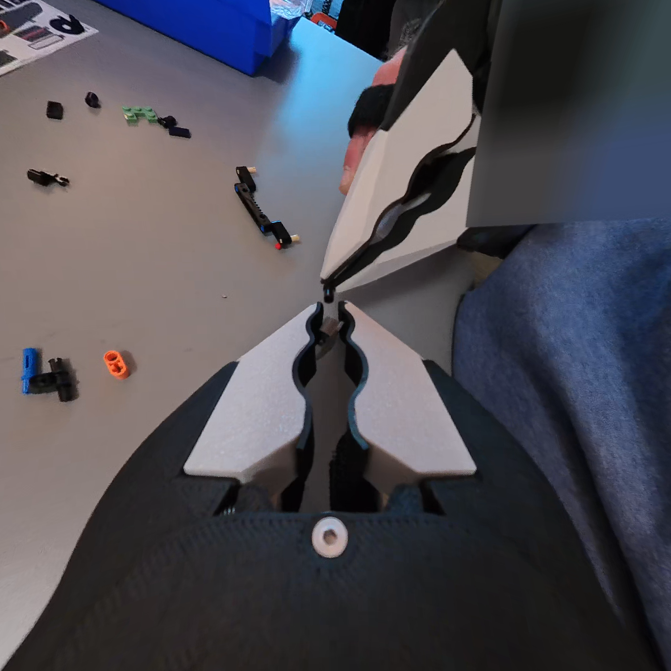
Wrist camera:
Question: What's the distance from my viewpoint to the grey table located at (142, 250)?
Answer: 0.198 m.

Question: Where along the depth axis is the orange connector located at (116, 363), counting from the camera?
Answer: 0.158 m.

Question: please estimate depth for the spot at pixel (22, 195)
Answer: 0.187 m.

Question: Which one is closer to the lens, the small black pin located at (328, 295) or the spot at pixel (222, 31), in this image?
Answer: The small black pin located at (328, 295).

Question: Looking at this photo, what's the depth of the black beam located at (253, 208)?
Answer: 0.232 m.

